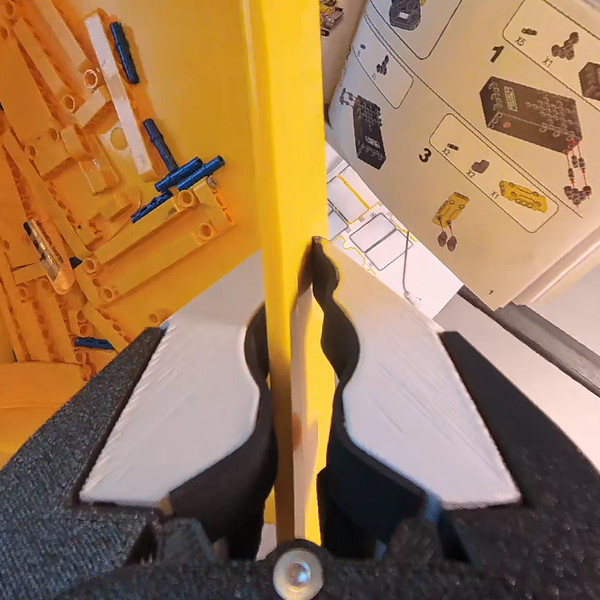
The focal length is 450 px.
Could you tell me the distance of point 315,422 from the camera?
0.14 metres

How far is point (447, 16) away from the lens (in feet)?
0.68

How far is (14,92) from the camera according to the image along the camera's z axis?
20.0 centimetres

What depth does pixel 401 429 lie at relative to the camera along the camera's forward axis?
0.07 meters

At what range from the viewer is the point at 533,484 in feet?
0.22

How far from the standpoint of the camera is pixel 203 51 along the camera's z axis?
6.77 inches

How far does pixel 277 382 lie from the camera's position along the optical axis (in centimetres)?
10.8

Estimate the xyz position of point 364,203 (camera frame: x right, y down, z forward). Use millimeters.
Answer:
(68, -100, 457)

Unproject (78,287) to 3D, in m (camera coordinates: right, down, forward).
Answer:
(-0.106, -0.007, 0.217)

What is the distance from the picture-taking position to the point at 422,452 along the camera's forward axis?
0.232 feet

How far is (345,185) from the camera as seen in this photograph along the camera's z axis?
18.40 inches

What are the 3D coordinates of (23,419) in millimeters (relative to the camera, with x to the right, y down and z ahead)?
(-131, 56, 219)
